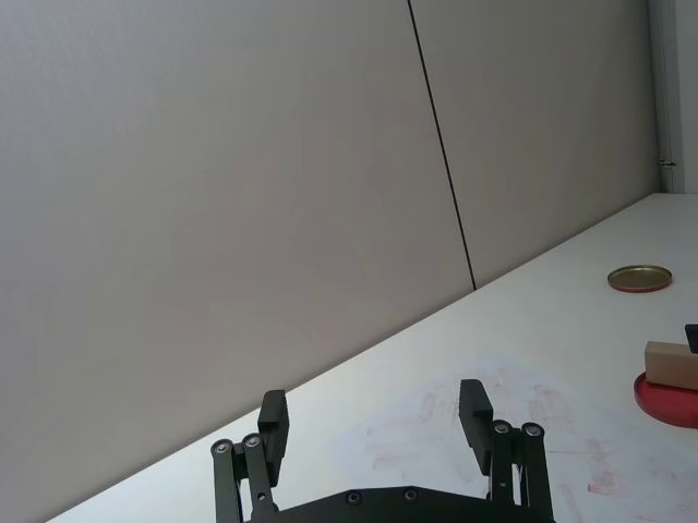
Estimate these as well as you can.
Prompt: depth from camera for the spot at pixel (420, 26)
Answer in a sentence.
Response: The spot at pixel (420, 26) has a depth from the camera of 51.6 centimeters.

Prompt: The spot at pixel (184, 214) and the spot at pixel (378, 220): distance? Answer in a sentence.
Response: The straight-line distance between the spot at pixel (184, 214) and the spot at pixel (378, 220) is 22.3 centimeters.

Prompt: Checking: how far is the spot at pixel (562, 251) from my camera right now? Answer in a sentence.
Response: Seen from the camera, the spot at pixel (562, 251) lies at a depth of 65.0 centimeters.

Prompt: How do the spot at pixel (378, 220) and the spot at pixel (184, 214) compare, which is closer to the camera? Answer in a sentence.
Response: Between the spot at pixel (378, 220) and the spot at pixel (184, 214), the one that comes first in depth is the spot at pixel (184, 214).

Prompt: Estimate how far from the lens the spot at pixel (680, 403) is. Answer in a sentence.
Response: The spot at pixel (680, 403) is at a depth of 31.9 centimeters.

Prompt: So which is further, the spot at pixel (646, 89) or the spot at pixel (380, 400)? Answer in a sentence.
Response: As for the spot at pixel (646, 89) and the spot at pixel (380, 400), the farther away is the spot at pixel (646, 89).

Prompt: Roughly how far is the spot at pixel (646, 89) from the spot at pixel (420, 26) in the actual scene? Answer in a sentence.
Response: The distance separating the spot at pixel (646, 89) and the spot at pixel (420, 26) is roughly 46.9 centimeters.

